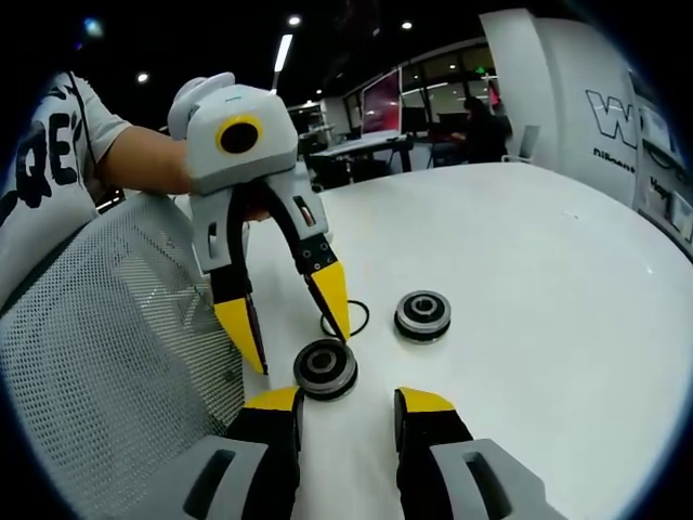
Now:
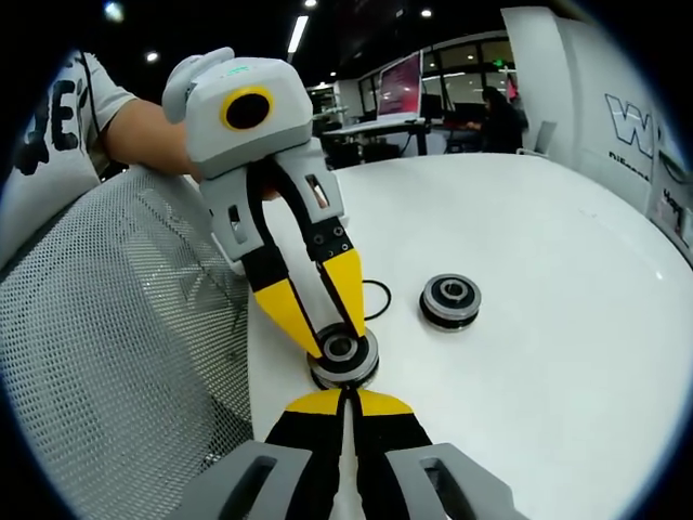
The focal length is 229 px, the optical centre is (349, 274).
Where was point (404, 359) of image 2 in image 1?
[380, 370]
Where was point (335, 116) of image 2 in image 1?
[322, 134]
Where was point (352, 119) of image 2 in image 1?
[339, 136]
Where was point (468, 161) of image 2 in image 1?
[450, 174]
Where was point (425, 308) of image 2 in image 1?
[398, 324]
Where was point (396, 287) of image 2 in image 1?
[374, 306]
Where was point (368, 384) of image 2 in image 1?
[348, 393]
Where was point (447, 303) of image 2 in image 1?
[418, 319]
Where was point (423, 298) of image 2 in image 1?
[397, 315]
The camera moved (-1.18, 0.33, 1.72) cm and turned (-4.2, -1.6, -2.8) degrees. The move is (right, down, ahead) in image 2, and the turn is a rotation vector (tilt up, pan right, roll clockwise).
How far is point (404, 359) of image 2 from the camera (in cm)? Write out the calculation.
Same point in image 1: (380, 370)
Lens distortion: too large to triangulate
Depth ≈ 13.3 cm
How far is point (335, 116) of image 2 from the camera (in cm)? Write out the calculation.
Same point in image 1: (322, 134)
Lens distortion: too large to triangulate
Depth ≈ 329.4 cm
